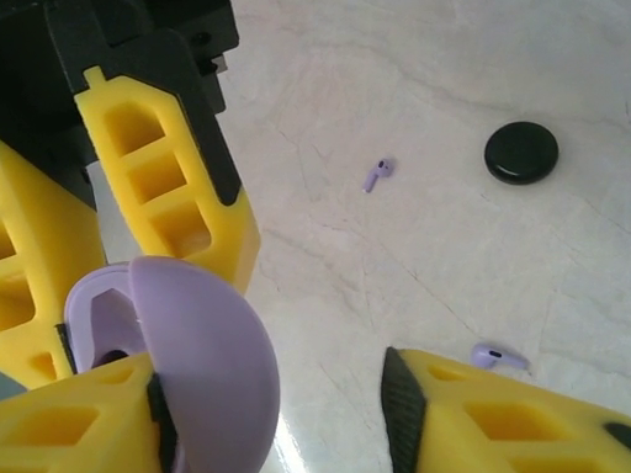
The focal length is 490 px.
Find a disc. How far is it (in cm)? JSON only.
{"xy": [521, 154], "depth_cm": 35.0}
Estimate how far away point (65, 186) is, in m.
0.129
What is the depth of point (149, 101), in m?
0.098
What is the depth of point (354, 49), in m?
0.473
